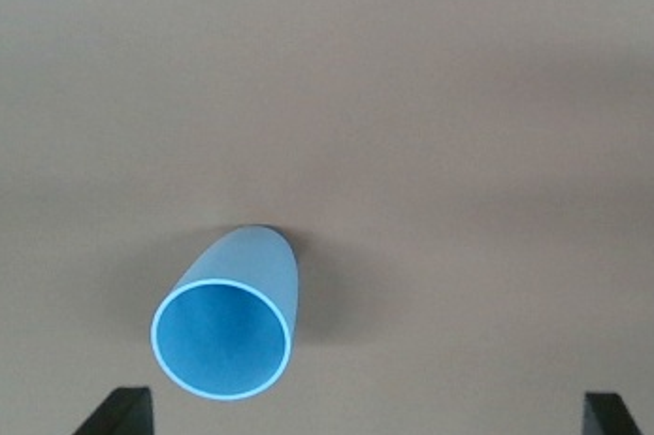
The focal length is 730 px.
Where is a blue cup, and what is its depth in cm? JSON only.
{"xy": [223, 324], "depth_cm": 47.8}
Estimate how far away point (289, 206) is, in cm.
50.0
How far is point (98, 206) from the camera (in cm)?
49.7
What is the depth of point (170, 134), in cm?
48.3
